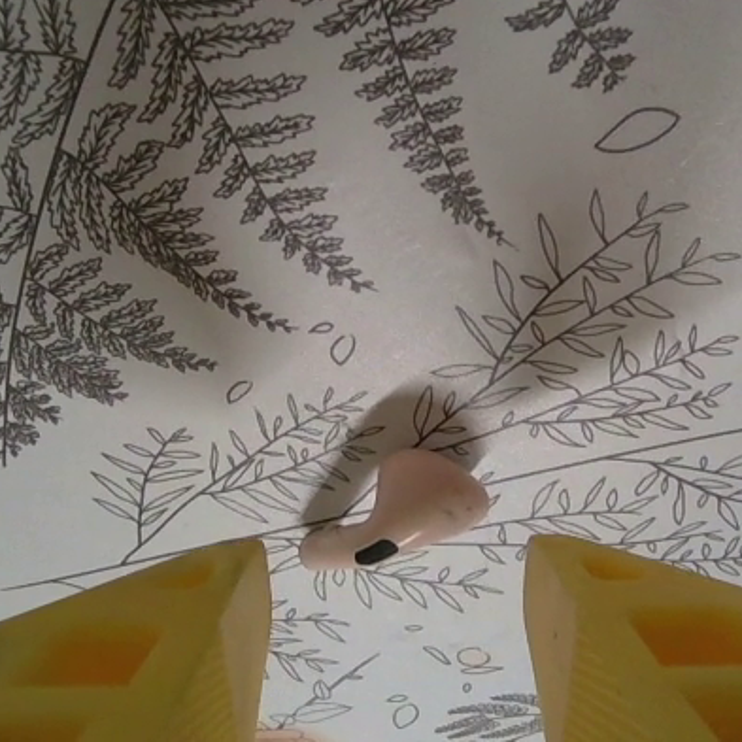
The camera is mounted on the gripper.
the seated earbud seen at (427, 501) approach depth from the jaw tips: 0.010 meters
